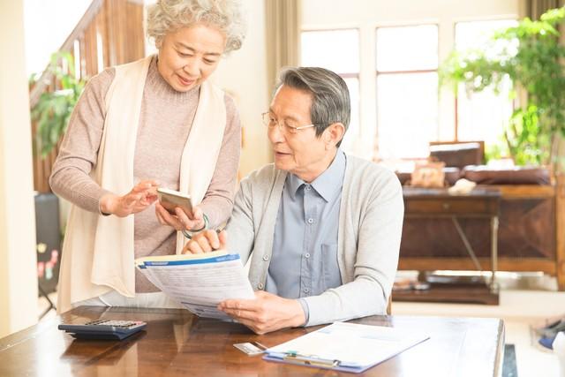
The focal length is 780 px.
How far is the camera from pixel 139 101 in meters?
2.15

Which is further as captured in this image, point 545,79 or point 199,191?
point 545,79

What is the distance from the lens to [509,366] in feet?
12.9

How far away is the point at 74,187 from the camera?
2.02m

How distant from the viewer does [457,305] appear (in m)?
5.66

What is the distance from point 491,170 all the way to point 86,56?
403cm

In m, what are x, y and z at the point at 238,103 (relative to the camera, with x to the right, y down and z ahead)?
(-0.63, -1.22, 11.26)

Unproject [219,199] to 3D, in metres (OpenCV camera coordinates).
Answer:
(-0.17, 0.03, 2.15)

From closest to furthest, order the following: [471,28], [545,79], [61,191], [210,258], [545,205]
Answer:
[210,258] → [61,191] → [545,205] → [545,79] → [471,28]

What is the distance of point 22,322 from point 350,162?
213 centimetres

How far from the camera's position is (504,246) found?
20.0 feet

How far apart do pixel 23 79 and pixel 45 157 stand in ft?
10.8

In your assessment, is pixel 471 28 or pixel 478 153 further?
pixel 471 28

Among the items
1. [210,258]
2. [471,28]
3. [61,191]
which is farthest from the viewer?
[471,28]

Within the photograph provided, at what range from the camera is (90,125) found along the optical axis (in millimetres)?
2109

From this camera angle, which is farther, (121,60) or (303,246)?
(121,60)

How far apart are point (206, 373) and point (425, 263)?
4828mm

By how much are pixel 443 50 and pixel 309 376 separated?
9.85 m

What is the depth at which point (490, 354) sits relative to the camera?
1.55m

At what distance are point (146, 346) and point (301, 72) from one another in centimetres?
83

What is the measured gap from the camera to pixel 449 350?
1.59m

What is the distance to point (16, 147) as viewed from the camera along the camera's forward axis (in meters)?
3.55

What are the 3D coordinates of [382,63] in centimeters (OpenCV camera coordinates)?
(144, -180, 1119)
